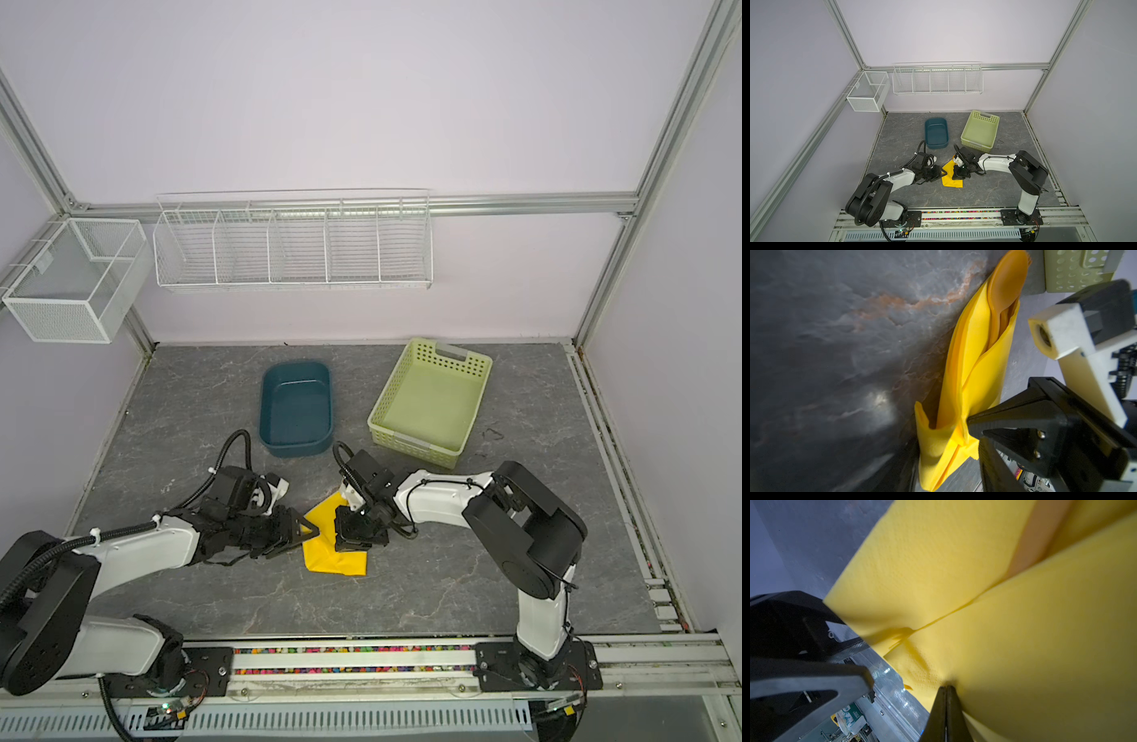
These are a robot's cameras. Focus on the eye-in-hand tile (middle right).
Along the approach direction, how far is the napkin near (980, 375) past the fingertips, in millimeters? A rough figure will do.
Approx. 54 millimeters.

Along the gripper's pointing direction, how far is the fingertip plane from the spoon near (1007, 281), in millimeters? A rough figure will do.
76 millimeters ahead.

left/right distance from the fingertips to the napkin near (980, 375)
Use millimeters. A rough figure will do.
Looks like 35 millimeters to the right.

